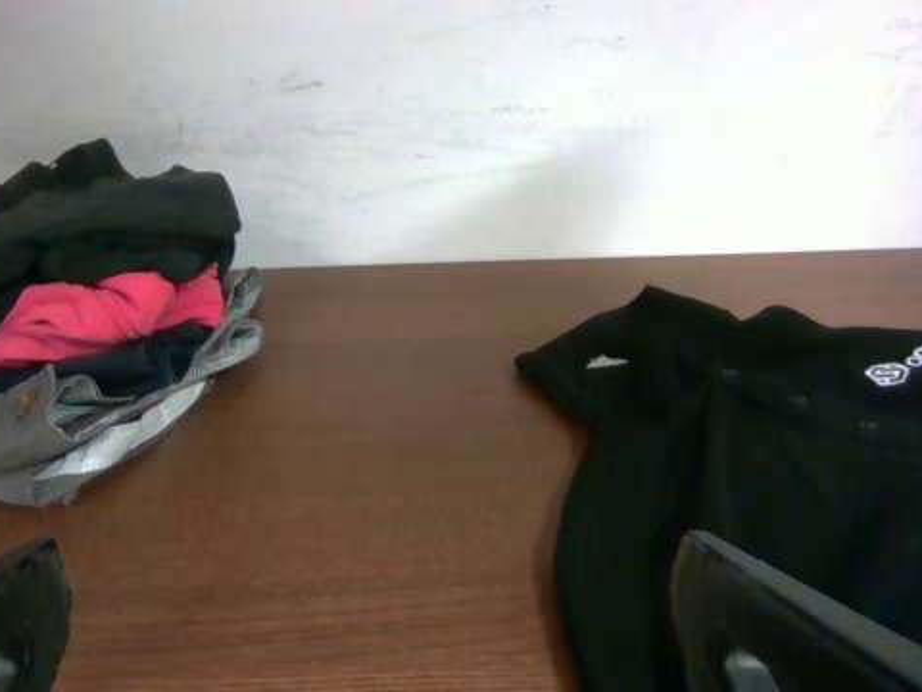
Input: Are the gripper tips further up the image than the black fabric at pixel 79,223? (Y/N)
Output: N.
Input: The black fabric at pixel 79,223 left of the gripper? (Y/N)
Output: Y
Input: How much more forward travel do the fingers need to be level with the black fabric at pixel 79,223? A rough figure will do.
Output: Close to 12 inches.
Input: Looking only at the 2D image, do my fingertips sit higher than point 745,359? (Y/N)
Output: N.
